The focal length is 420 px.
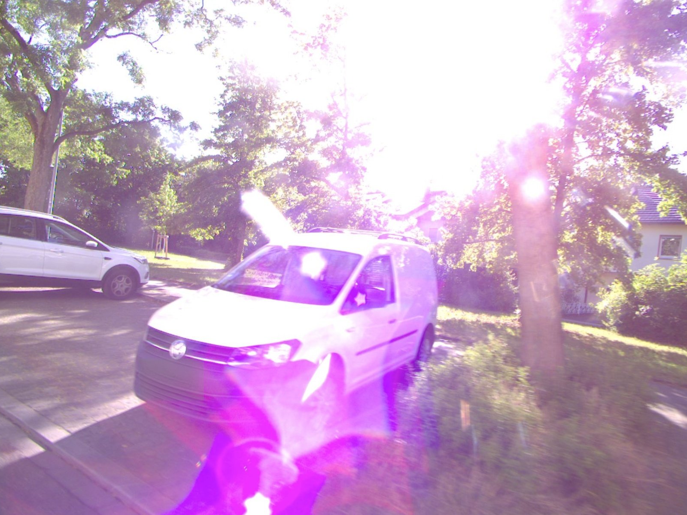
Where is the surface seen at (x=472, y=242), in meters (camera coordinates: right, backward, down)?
(4.60, -14.83, -0.52)

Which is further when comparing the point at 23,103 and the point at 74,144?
the point at 74,144

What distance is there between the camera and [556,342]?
414 cm

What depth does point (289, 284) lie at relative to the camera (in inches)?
216

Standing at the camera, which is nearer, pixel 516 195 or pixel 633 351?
pixel 516 195

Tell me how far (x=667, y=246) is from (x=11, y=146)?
116 feet

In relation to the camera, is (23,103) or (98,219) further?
(98,219)

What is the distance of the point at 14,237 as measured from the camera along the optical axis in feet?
27.3

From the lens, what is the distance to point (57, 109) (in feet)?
36.9

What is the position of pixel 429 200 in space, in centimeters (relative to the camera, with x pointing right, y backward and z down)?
(830, -4050, -525)

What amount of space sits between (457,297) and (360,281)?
1925cm

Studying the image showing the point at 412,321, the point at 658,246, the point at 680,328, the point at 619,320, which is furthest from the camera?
the point at 658,246

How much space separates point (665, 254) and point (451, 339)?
2467 cm

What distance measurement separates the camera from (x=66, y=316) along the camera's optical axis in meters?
7.54

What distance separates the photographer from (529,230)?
164 inches

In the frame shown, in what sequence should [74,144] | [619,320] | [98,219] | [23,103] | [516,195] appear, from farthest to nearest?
1. [98,219]
2. [619,320]
3. [74,144]
4. [23,103]
5. [516,195]

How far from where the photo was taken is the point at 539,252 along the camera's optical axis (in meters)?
4.14

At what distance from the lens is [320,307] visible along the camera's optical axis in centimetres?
372

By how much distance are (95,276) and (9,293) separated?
174 cm

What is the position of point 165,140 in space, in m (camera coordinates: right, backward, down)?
(-6.48, -15.92, -4.10)

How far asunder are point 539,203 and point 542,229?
248 millimetres

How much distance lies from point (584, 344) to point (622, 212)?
6.21 meters

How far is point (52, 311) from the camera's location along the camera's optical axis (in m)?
7.77
